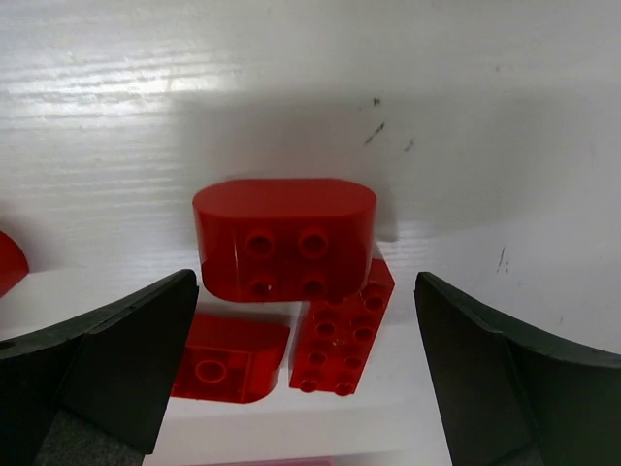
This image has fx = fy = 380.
Can you tell me the distance from the gripper's fingers to the rounded brick at pixel <283, 238>?
Answer: 3.6 cm
Sideways move to line up with the flat studded brick at pixel <342, 335>, please.
Answer: right 1.6 cm
Depth of the flat studded brick at pixel <342, 335> from the viewer?
Answer: 16.0 cm
